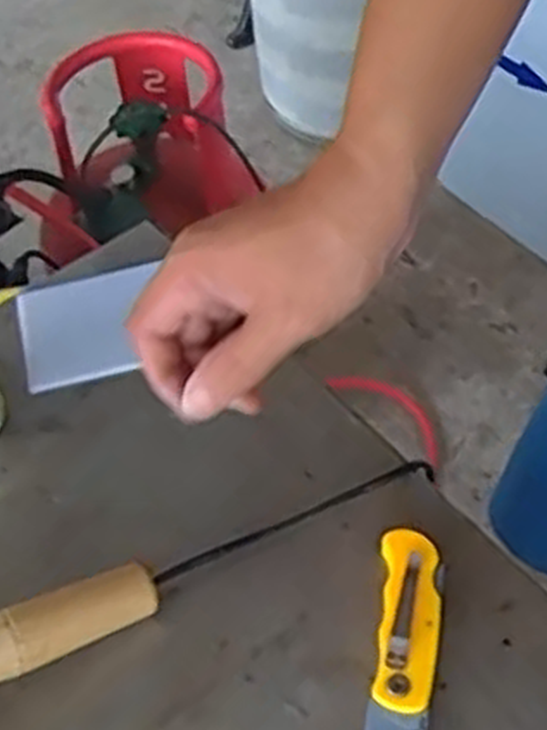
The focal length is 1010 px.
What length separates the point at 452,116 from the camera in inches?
16.91

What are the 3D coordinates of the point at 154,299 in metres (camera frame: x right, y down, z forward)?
(-0.053, -0.029, 0.445)

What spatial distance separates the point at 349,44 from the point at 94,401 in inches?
52.03

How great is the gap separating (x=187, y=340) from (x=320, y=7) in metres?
1.410

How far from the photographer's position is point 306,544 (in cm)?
50.8

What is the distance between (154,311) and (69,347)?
0.170 metres

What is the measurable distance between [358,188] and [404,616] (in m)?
0.197

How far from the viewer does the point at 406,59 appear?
16.24 inches

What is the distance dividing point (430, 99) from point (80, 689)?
310 millimetres

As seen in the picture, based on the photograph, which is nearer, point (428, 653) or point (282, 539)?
point (428, 653)

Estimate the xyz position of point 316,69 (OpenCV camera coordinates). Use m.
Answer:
(0.074, -0.509, 1.763)

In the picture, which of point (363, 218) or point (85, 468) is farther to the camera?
point (85, 468)

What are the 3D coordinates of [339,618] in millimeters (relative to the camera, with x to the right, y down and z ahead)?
(31, 122, 479)

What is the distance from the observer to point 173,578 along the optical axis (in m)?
0.495

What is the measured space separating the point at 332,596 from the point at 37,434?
0.651 feet

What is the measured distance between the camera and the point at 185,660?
1.557 ft

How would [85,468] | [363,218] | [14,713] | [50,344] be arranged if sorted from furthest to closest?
[50,344], [85,468], [14,713], [363,218]

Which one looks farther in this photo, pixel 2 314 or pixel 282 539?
pixel 2 314

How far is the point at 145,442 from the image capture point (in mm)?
549

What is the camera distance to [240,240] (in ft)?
1.397

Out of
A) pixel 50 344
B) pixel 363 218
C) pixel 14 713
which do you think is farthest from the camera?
pixel 50 344

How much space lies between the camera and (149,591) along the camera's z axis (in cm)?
48.1

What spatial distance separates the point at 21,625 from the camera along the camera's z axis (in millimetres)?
450
